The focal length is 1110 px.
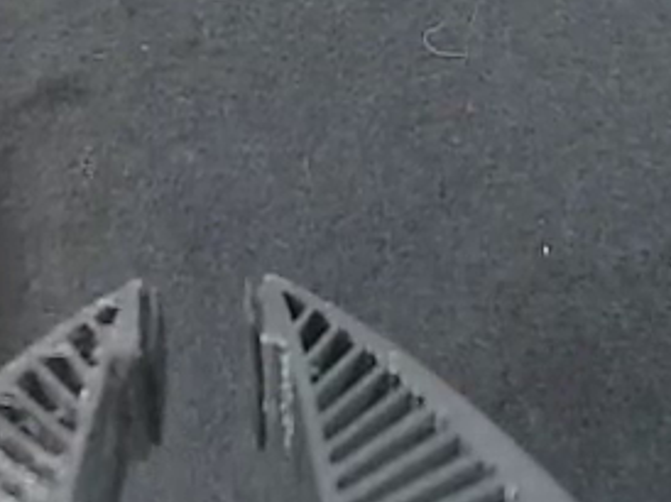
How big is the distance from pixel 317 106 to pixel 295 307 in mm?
131

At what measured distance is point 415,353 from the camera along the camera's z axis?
22.3cm

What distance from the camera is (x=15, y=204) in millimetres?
245

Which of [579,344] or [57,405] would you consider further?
[579,344]

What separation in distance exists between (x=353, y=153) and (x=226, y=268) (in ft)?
0.130

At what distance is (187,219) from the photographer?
9.48 inches

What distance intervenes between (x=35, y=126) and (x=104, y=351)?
5.83 inches

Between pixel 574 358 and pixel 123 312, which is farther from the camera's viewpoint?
pixel 574 358

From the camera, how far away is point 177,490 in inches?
8.30

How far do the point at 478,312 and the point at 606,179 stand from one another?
0.139 ft

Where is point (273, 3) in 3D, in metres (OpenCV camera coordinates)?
(-0.015, -0.061, 0.272)

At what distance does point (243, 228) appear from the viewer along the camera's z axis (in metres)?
0.239

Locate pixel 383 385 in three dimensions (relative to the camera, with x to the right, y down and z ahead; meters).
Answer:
(0.005, 0.014, 0.116)

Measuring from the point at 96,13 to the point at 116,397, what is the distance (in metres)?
0.177

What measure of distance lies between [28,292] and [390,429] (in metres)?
0.144

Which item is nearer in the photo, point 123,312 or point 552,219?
point 123,312

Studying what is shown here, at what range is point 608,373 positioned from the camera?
0.717 feet

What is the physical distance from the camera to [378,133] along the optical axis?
0.250 m

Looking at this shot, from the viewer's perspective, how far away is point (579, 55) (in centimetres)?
25.8

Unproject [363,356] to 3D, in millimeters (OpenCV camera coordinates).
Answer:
(3, 11, 119)

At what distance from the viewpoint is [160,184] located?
24.6 cm
